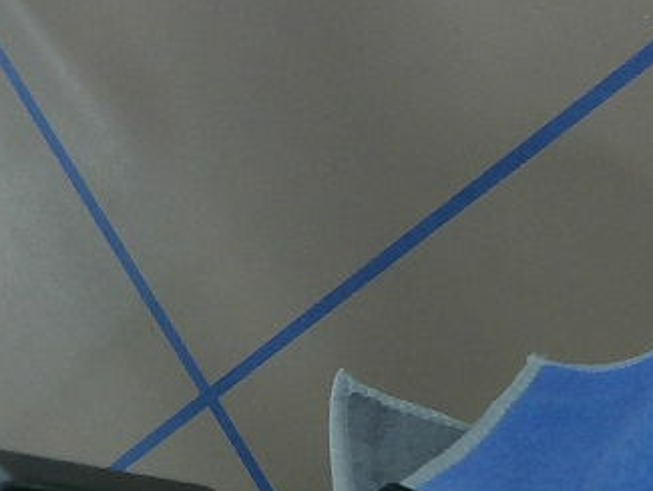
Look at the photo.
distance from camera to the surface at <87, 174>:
0.705 meters
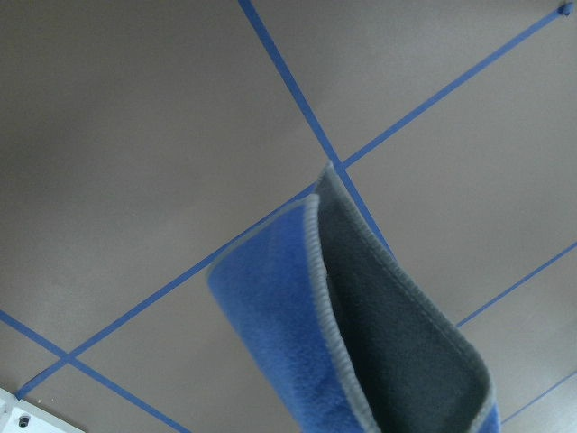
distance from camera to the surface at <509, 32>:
0.483 meters
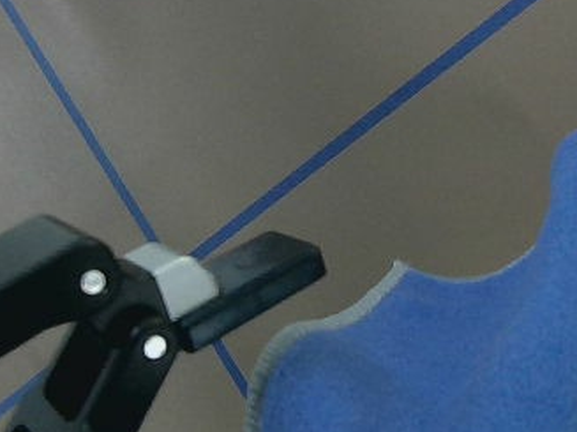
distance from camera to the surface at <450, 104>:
0.540 meters
